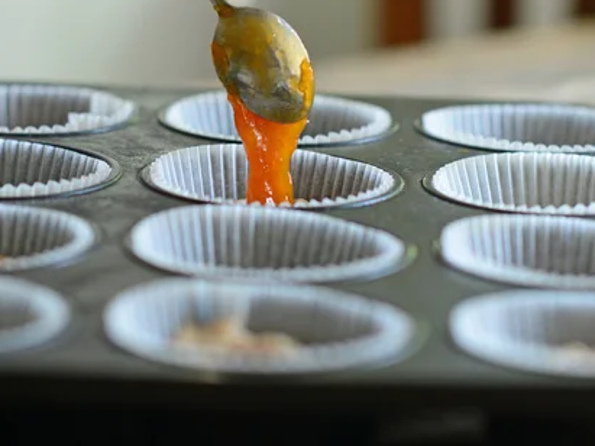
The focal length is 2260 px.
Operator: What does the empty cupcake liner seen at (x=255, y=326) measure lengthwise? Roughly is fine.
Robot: Probably 3 inches.
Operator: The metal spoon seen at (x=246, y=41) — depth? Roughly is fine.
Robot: That's 25 inches.
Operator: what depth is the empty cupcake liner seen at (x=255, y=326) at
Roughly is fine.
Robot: 21 inches, roughly.
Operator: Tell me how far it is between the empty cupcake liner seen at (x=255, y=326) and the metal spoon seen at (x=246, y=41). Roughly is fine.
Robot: Best guess: 5 inches.
